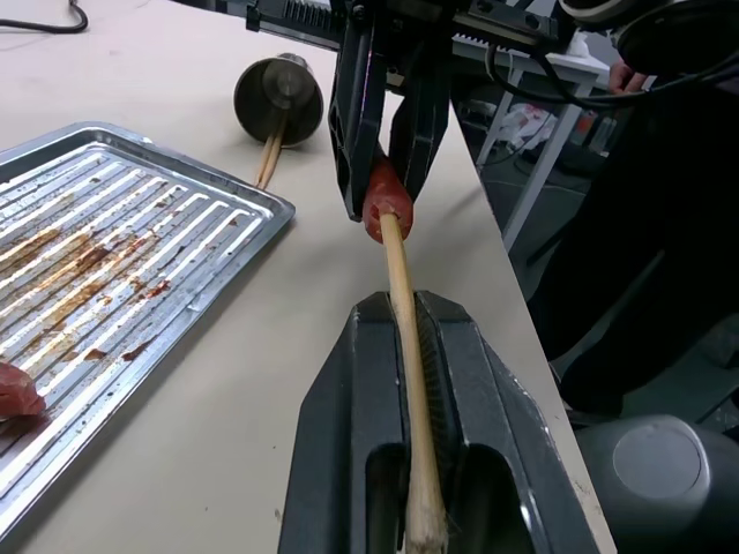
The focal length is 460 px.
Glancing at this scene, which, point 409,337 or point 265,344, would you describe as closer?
point 409,337

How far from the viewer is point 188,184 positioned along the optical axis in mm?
254

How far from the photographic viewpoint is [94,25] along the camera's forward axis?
0.46 meters

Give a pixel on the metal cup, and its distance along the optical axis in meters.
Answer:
(278, 100), 0.323 meters

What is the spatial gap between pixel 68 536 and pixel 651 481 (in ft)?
1.12

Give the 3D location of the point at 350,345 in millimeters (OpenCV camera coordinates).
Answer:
(-3, 10, 73)

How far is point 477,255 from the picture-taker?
0.26 meters

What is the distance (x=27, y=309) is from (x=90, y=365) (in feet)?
0.14

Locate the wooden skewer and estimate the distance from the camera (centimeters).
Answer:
(401, 278), 10.2 centimeters

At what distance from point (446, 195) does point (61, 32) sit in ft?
1.31

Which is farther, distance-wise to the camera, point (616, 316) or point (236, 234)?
point (616, 316)

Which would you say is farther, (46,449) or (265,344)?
(265,344)

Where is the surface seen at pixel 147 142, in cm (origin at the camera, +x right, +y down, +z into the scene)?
(-13.2, -8.3, 27.0)

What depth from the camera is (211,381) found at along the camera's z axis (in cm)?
15.8

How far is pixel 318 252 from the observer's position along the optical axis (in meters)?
0.23

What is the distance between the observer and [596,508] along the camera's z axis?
0.14m

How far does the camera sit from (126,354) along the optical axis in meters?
0.16

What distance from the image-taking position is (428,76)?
161 millimetres

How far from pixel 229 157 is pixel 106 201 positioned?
87 millimetres
